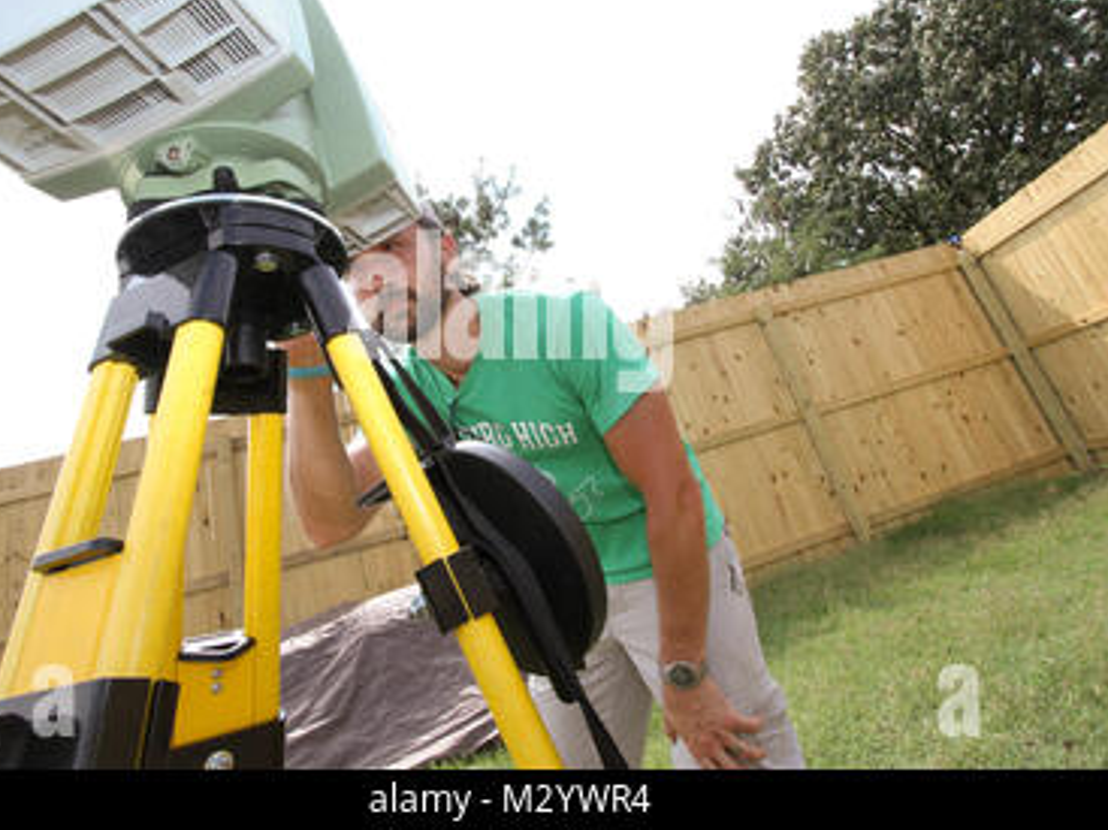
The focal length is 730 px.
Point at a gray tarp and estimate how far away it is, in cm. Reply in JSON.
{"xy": [378, 689], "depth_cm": 298.0}
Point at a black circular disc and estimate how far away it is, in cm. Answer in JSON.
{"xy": [532, 541], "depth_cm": 62.0}
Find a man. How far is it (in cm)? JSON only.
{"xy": [596, 463], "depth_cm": 126.9}
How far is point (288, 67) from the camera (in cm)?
80.3
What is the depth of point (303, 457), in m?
1.049
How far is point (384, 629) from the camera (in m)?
3.225
